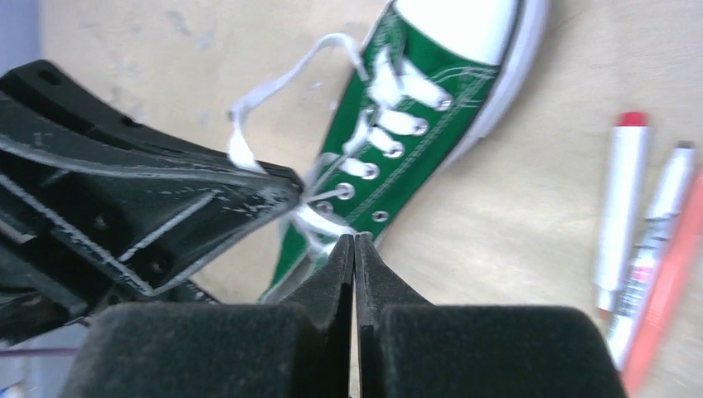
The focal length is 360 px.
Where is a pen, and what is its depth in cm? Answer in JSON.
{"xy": [631, 132], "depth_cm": 17.3}
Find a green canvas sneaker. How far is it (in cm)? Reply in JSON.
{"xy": [443, 62], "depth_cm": 18.0}
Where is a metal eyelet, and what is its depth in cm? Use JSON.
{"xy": [342, 186], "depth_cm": 19.9}
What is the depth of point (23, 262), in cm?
13.3
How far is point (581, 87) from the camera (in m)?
0.189
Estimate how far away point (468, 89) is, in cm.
17.9
